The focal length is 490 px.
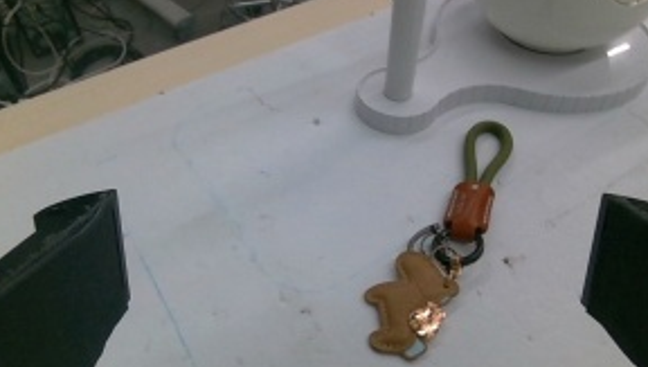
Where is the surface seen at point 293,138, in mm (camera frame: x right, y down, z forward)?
(-21, -31, 337)

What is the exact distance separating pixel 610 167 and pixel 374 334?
19.5cm

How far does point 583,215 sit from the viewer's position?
294mm

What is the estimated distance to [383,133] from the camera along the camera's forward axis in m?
0.34

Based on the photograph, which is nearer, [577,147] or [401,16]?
[401,16]

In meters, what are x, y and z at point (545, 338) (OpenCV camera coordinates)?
(0.109, 0.077, 0.245)

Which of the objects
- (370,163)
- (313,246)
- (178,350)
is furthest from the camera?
(370,163)

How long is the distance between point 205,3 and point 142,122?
5.033 ft

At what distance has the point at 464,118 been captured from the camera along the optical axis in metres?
0.35

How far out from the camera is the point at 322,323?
0.25 m

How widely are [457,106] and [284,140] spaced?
0.13m

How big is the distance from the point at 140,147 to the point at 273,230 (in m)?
0.12

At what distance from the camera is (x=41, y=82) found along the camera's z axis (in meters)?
1.42

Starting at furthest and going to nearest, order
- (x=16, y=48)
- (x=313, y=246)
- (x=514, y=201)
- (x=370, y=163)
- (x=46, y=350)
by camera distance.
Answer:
(x=16, y=48), (x=370, y=163), (x=514, y=201), (x=313, y=246), (x=46, y=350)

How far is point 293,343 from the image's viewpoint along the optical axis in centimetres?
24.3

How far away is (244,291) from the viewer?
0.26m

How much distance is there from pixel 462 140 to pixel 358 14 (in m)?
0.20

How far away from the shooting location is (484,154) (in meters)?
0.33

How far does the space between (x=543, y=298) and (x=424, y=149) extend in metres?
0.12

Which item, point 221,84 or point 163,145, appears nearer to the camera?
point 163,145

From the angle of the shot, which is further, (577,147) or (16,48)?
(16,48)

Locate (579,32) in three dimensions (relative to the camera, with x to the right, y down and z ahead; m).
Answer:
(0.172, -0.102, 0.335)

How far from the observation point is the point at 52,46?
149.1cm
